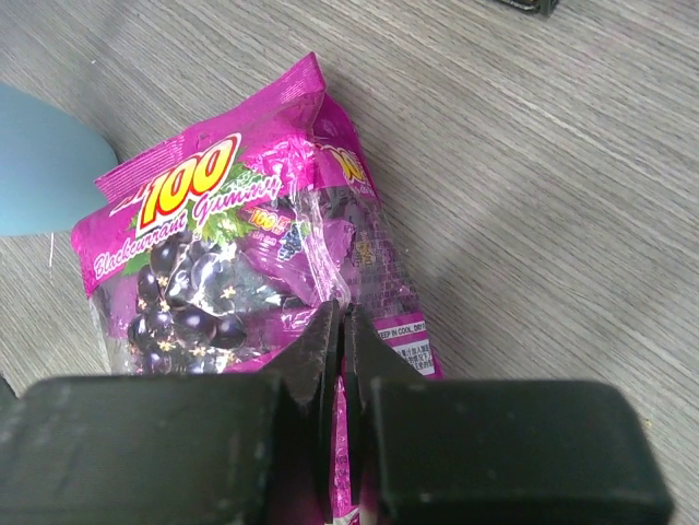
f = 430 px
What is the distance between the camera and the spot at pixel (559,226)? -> approximately 6.8 inches
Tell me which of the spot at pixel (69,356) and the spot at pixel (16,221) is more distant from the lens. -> the spot at pixel (69,356)
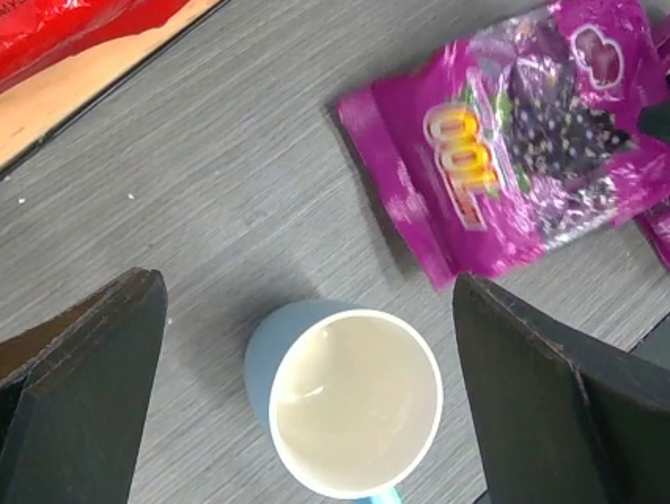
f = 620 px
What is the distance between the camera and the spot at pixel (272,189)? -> approximately 14.4 inches
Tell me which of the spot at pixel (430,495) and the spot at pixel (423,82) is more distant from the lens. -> the spot at pixel (430,495)
